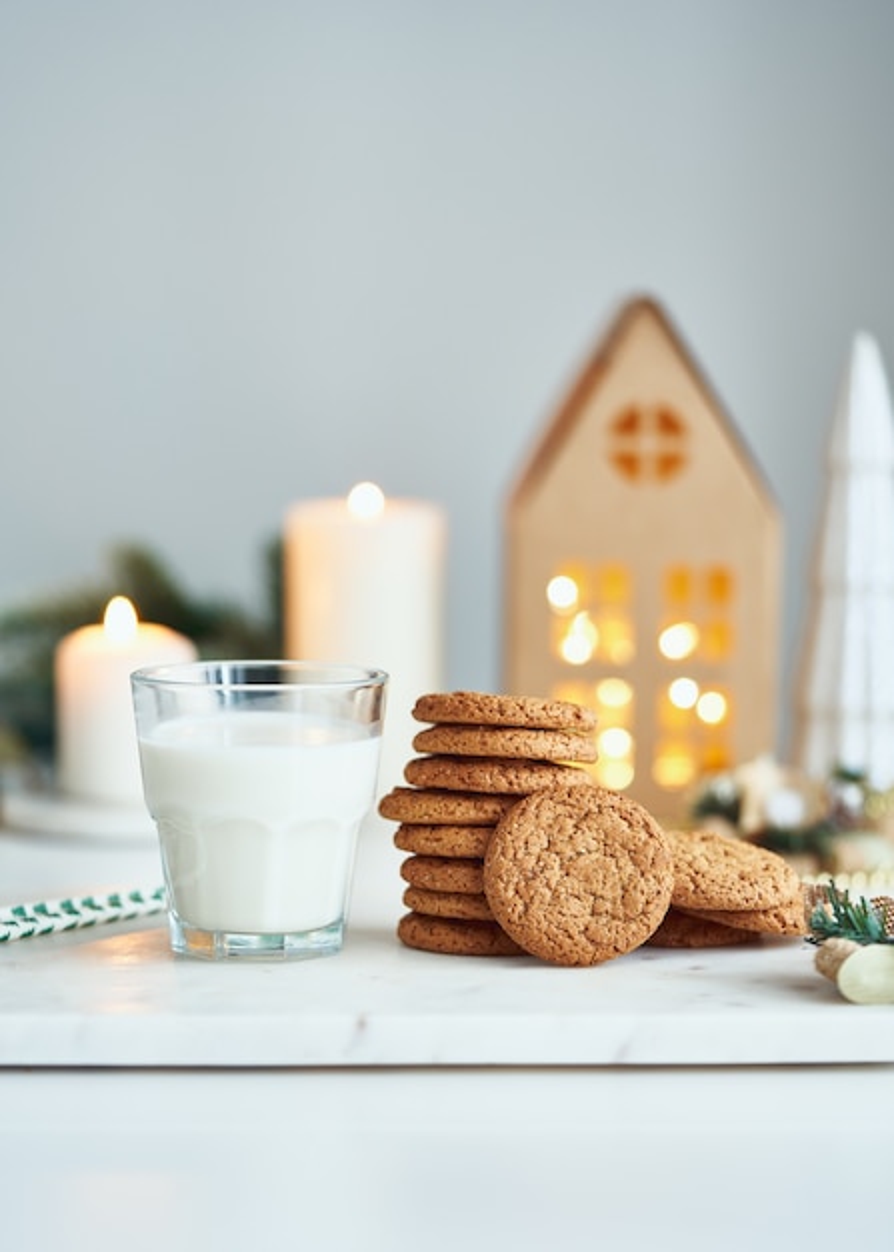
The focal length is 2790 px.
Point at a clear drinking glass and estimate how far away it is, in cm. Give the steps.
Position in the image: (259, 799)
Edge pixels: (255, 955), (261, 661)
Size in pixels = sqrt((261 - 255)^2 + (955 - 661)^2) = 294 px
Physical size: about 9.2 cm
Distance = focal length * physical size / size in pixels = 2790 * 9.2 / 294 = 87.3 cm
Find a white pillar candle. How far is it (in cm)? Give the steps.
Position in the image: (369, 599)
Edge pixels: (349, 495), (401, 783)
Size in pixels = sqrt((401 - 349)^2 + (783 - 495)^2) = 293 px
Physical size: about 13.3 cm
Distance = focal length * physical size / size in pixels = 2790 * 13.3 / 293 = 126.6 cm
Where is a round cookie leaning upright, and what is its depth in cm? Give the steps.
Position in the image: (579, 875)
Edge pixels: (485, 867), (673, 883)
Size in pixels = sqrt((673 - 485)^2 + (883 - 867)^2) = 189 px
Physical size: about 5.8 cm
Distance = focal length * physical size / size in pixels = 2790 * 5.8 / 189 = 85.6 cm
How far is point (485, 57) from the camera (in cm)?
147.0
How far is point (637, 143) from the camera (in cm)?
147.3
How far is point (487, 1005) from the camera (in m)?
0.829
